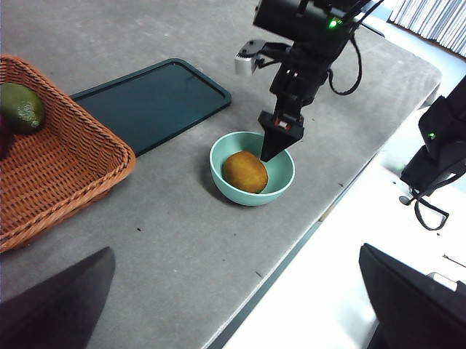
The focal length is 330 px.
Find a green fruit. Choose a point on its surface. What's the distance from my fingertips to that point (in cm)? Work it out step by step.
Where the fingertips would meet: at (241, 254), depth ~ 12.3 cm
Green fruit: at (21, 107), depth ~ 42.7 cm
Forward = object depth - fingertip depth = 42.7 - 12.3 = 30.4 cm
Right of the fingertips ~ -28.0 cm
Down from the fingertips ~ -11.7 cm
Total distance = sqrt(forward**2 + right**2 + down**2) = sqrt(30.4**2 + (-28.0)**2 + (-11.7)**2) = 43.0 cm
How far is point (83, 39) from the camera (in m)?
0.654
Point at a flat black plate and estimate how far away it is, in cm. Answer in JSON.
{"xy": [149, 102], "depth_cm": 56.7}
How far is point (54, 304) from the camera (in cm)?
8.8
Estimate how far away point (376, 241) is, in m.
0.475
